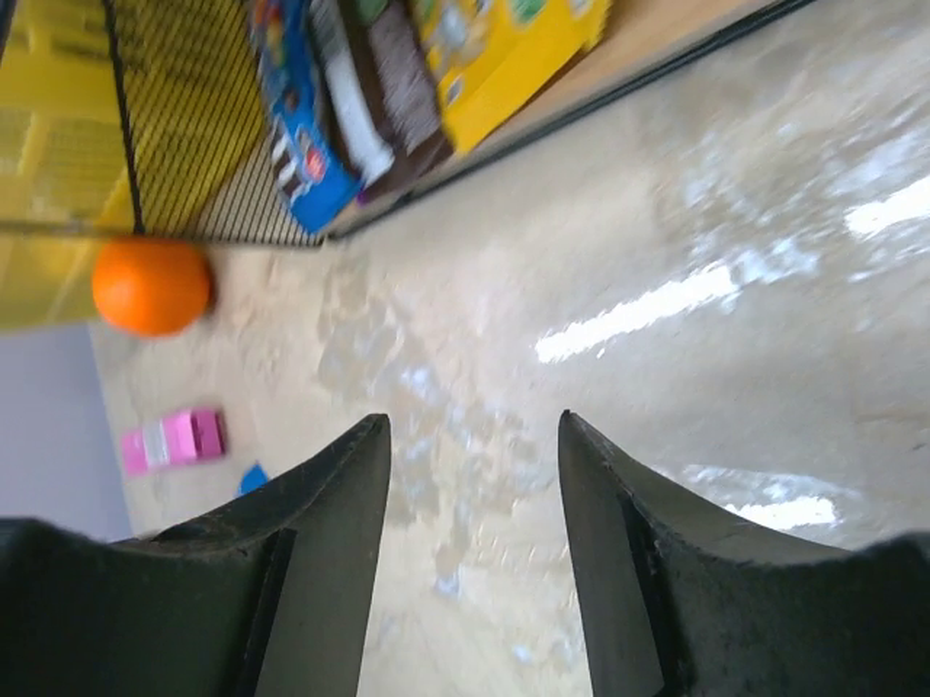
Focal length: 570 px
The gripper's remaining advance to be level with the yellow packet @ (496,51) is 0.121 m.
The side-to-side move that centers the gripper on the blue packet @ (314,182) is 0.074 m to the left.
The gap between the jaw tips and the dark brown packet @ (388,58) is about 0.158 m.
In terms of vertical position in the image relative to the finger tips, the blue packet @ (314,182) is further up.
